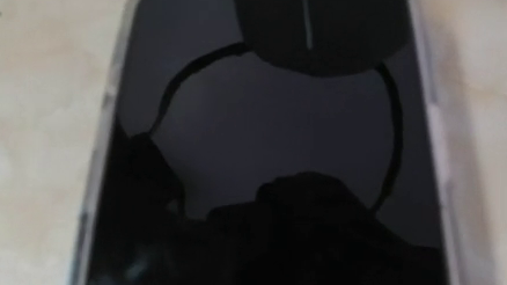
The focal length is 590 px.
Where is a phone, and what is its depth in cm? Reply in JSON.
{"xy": [266, 263], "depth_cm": 10.8}
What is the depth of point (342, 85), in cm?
13.0
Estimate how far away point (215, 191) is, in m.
0.117
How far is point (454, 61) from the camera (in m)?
0.164
